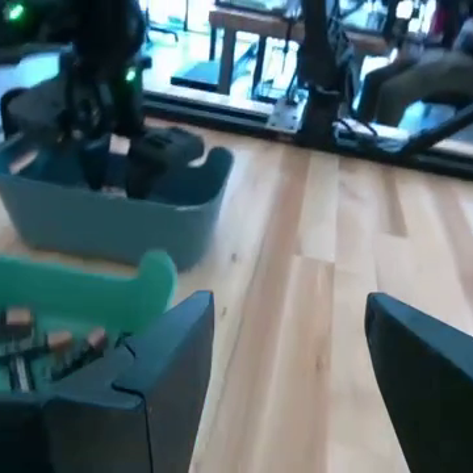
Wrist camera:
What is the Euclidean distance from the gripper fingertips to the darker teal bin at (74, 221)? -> It's 29.1 cm.
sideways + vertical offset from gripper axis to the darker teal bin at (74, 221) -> You'd move 16.0 cm to the left and 4.9 cm down.
